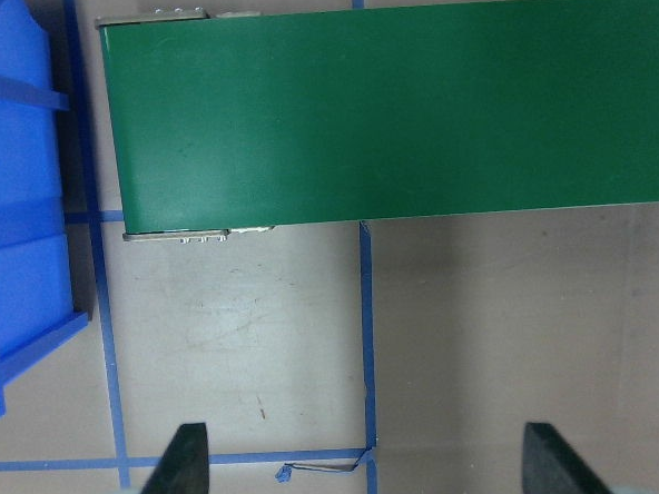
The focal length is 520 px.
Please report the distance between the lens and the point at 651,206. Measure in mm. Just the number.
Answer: 461
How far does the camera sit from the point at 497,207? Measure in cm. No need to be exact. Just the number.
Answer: 39
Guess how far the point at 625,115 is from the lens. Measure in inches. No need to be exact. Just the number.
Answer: 15
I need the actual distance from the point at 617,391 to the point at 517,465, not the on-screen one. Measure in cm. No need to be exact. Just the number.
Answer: 12
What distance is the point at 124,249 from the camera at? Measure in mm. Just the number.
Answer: 464
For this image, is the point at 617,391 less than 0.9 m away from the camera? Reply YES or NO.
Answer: YES
